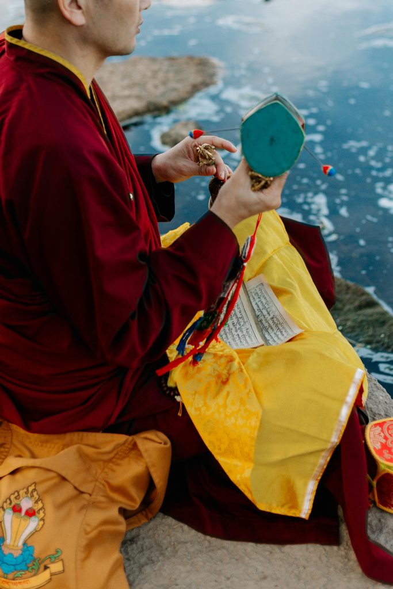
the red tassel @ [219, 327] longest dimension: 0.36 m
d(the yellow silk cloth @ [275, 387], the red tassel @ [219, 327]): 0.15 m
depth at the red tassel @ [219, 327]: 1.66 m
